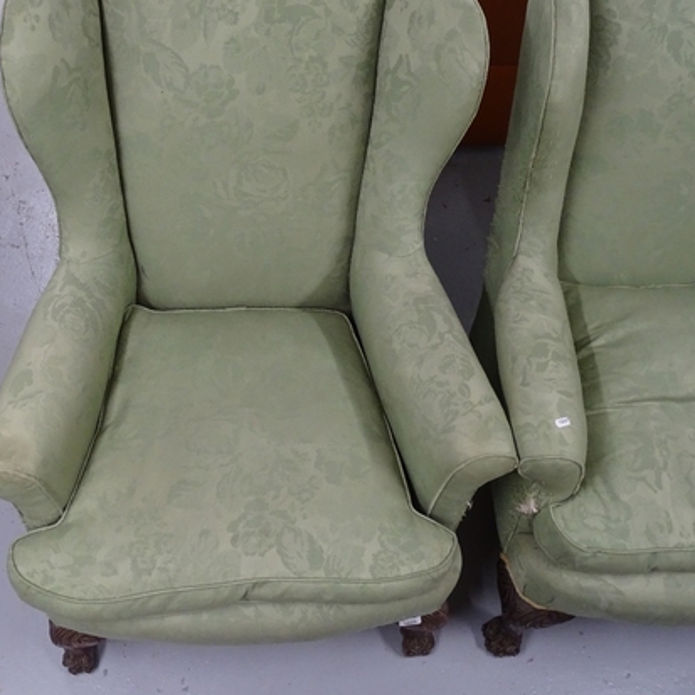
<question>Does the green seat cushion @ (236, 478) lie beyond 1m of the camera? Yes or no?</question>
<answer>yes</answer>
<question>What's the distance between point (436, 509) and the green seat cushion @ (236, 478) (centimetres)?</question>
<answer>25.7cm</answer>
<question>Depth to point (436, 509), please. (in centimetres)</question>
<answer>151.9cm</answer>
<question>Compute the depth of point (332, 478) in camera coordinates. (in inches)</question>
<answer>60.9in</answer>
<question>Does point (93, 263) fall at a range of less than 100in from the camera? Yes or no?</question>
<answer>yes</answer>
